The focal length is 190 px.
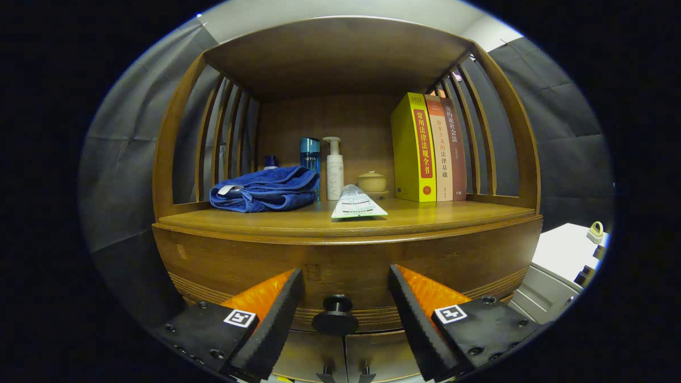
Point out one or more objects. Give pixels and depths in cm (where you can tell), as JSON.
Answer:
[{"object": "flat white tube-like packet", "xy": [356, 203], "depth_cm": 22.3}, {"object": "countertop", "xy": [442, 212]}, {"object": "folded blue towel", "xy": [267, 189], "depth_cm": 27.3}, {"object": "drawer knob", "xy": [336, 316]}, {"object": "pale table", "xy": [565, 251]}, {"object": "blue bottle", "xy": [310, 155], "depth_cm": 45.1}]

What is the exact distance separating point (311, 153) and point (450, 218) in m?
0.368

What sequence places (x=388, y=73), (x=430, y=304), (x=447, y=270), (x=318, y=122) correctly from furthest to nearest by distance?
(x=318, y=122), (x=388, y=73), (x=447, y=270), (x=430, y=304)

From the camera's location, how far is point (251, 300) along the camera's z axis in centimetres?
8.6

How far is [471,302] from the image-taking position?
0.062m

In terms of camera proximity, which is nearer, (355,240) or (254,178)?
(355,240)

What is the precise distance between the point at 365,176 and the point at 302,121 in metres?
0.272

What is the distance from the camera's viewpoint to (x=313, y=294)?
14.4cm

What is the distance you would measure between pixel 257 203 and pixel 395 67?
0.466 metres

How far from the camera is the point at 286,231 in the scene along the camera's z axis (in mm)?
157

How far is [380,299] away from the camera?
142 mm

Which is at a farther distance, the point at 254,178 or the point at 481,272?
the point at 254,178

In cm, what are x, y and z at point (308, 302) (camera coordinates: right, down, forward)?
(-3.1, 12.0, 14.4)

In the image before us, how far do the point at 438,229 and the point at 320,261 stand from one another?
0.112 meters

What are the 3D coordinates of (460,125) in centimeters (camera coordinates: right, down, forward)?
(27.0, -17.6, 33.1)

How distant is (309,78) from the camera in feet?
1.322

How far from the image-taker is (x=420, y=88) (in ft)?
1.446

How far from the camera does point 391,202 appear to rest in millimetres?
351
